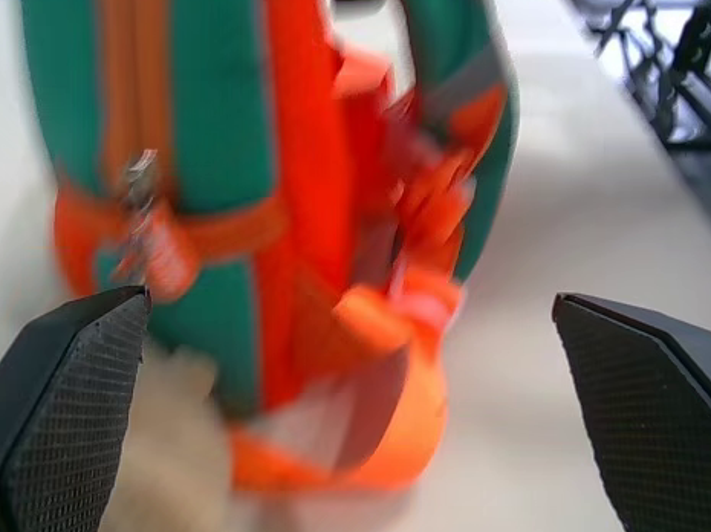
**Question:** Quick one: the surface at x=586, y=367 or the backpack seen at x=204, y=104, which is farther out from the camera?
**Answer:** The backpack seen at x=204, y=104

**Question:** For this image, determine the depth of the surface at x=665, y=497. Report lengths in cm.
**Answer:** 7.5 cm

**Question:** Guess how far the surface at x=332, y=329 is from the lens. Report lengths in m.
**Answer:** 0.203 m

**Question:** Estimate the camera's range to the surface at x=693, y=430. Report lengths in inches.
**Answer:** 2.8 in

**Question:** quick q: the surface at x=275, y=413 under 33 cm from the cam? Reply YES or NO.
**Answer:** YES

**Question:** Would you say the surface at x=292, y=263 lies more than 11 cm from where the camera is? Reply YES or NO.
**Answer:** YES

